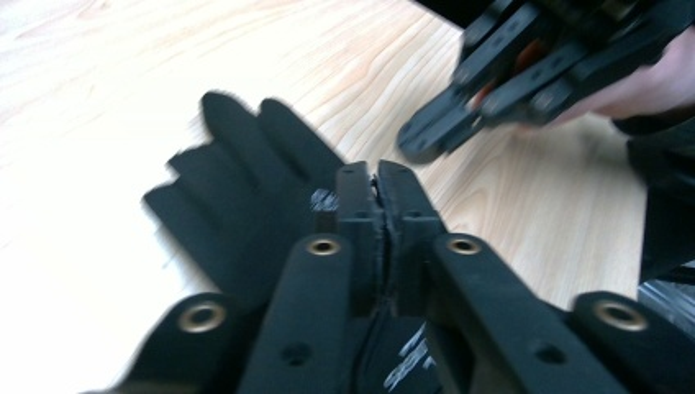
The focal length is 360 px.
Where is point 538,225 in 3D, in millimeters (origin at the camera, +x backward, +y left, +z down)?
(-243, -131, 20)

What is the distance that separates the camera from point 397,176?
0.336ft

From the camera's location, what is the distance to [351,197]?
3.64 inches

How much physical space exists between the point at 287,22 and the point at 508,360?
1.030 feet

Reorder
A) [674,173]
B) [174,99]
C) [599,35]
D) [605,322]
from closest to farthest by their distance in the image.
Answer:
[605,322], [599,35], [174,99], [674,173]

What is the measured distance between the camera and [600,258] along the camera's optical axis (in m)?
0.24

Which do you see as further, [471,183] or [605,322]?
[471,183]

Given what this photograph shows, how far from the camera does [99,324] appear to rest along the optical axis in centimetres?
15.2

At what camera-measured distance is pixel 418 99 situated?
286mm

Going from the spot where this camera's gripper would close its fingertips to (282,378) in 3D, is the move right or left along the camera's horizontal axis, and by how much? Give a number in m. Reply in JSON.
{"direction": "left", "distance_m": 0.018}

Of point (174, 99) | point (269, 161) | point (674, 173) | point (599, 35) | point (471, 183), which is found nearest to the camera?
point (599, 35)

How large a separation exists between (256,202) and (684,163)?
31.6cm

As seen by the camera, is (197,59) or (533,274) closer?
(533,274)

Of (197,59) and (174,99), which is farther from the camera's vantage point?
(197,59)

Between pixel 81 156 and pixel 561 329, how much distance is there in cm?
22.9

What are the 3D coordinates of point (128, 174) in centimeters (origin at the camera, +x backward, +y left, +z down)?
(-19.3, 12.0, -1.2)

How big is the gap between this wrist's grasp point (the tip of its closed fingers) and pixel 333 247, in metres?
0.04

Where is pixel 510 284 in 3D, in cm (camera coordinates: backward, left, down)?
(-6.3, -2.9, 1.6)

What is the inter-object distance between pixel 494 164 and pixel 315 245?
8.78 inches

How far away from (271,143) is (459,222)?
0.13 m

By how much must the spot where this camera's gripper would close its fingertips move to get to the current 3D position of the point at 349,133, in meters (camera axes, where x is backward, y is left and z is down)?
(-0.136, 0.008, -0.046)

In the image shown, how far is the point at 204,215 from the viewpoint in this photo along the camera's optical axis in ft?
0.60

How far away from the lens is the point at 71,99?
0.693 feet

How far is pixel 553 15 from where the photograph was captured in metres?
0.17

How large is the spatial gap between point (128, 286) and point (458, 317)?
0.518ft

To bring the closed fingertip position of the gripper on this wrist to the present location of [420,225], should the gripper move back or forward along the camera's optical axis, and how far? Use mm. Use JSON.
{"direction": "back", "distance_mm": 29}

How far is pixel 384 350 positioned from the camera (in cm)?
17.0
